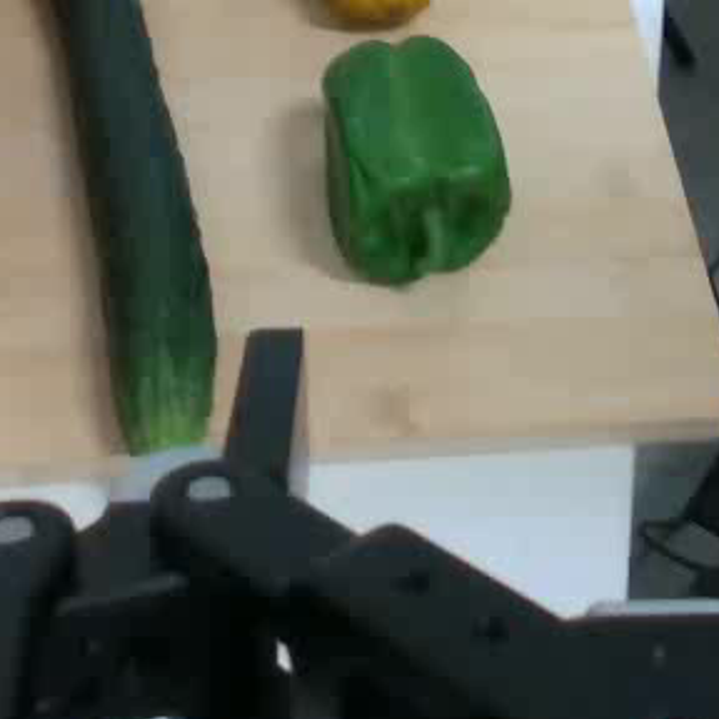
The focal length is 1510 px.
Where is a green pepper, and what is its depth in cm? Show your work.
Location: (420, 185)
Edge pixels: (406, 40), (426, 274)
Size in the image = sqrt((426 - 406)^2 + (274 - 40)^2) = 235 px
Physical size ≈ 9.0 cm
Depth = focal length * physical size / size in the image = 1510 * 9.0 / 235 = 57.8 cm
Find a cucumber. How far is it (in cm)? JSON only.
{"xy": [136, 185], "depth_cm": 54.9}
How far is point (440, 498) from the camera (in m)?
0.541
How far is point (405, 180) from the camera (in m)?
0.540
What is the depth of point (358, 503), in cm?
53.4
